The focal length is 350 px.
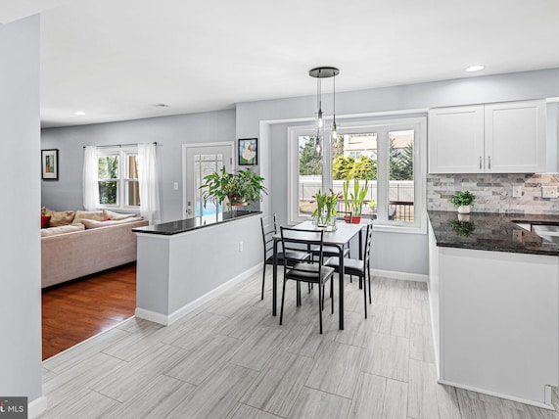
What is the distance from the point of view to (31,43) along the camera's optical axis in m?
1.80

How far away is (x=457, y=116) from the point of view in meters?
3.87

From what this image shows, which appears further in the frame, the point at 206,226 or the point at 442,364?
the point at 206,226

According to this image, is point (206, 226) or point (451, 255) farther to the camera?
point (206, 226)

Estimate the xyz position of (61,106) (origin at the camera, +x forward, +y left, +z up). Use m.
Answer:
(5.26, 3.37, 1.59)

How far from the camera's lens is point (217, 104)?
5.28 metres

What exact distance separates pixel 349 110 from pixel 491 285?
9.57ft

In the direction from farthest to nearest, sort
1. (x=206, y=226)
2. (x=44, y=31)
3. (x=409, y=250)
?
(x=409, y=250) → (x=206, y=226) → (x=44, y=31)

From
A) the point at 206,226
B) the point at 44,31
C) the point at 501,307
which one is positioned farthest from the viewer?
the point at 206,226

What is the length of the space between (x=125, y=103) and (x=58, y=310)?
10.2 ft

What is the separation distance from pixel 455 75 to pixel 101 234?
4.81 m

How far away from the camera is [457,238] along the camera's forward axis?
2.33 meters

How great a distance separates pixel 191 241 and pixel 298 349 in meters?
1.45

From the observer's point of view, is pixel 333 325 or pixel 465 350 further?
pixel 333 325

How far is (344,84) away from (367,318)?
2.65m

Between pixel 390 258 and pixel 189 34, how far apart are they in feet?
11.6

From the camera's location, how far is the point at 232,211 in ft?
15.4

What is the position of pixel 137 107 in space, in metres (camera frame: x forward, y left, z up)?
(5.44, 2.26, 1.63)

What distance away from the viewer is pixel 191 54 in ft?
10.3

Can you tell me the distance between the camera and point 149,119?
6388 millimetres

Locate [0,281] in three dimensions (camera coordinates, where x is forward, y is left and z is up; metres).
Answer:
(1.72, 1.41, -0.36)

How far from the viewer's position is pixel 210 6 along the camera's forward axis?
226 cm

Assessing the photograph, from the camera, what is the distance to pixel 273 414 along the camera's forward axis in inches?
76.2
